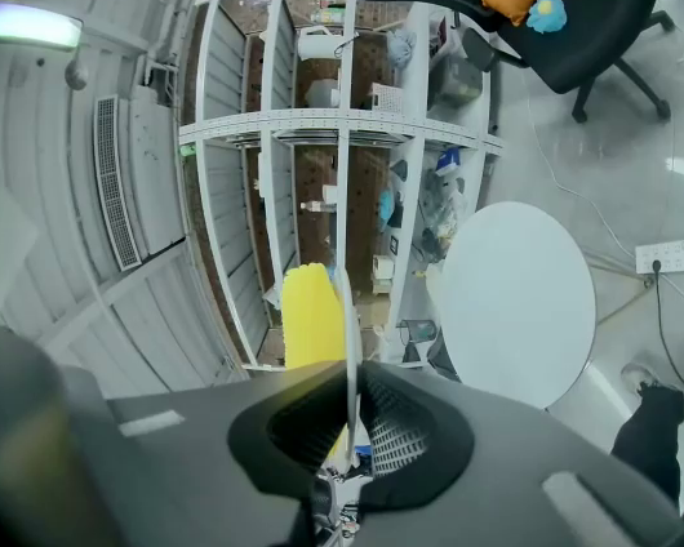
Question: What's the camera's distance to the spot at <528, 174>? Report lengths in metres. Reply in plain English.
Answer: The spot at <528, 174> has a depth from the camera of 0.691 m.

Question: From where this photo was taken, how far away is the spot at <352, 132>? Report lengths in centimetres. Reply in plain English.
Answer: The distance between the lens and the spot at <352, 132> is 128.2 cm.

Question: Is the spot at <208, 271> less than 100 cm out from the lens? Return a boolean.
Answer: false

